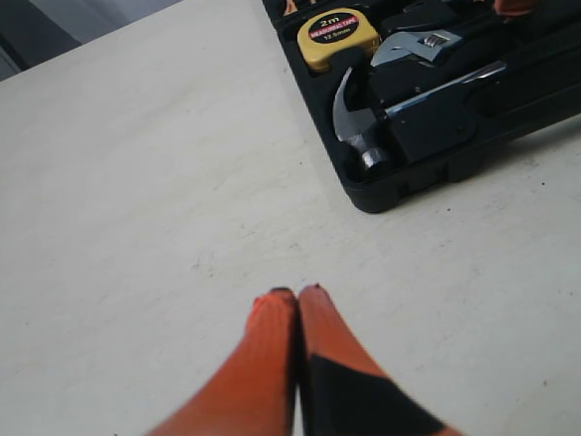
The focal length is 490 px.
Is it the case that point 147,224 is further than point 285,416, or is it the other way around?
point 147,224

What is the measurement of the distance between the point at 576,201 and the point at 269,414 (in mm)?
257

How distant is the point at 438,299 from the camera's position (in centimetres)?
25.7

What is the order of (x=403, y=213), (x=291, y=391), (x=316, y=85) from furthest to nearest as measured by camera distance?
1. (x=316, y=85)
2. (x=403, y=213)
3. (x=291, y=391)

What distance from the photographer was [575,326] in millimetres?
229

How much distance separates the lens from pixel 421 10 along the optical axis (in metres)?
0.367

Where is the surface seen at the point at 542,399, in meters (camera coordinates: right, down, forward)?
(0.108, 0.077, 0.215)

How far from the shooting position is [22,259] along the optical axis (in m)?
0.380

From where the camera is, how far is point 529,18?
0.324 metres

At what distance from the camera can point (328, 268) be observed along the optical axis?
28.9cm

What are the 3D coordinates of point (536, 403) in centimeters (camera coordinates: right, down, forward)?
(10.5, 7.9, 21.5)

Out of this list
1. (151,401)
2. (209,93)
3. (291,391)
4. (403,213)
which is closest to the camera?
(291,391)

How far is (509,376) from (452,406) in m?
0.029

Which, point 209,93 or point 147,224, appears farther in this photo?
point 209,93

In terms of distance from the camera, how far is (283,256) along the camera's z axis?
0.305m

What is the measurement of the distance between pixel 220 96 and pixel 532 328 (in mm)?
315

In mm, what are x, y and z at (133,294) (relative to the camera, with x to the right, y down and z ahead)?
(-102, 49, 323)

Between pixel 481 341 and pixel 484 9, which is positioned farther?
pixel 484 9

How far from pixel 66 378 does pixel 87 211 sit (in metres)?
0.141

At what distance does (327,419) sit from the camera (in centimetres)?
6.7

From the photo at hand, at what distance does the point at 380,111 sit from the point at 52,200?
28.4 centimetres

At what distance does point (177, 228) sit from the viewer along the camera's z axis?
0.349 m

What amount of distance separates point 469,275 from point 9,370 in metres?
0.283
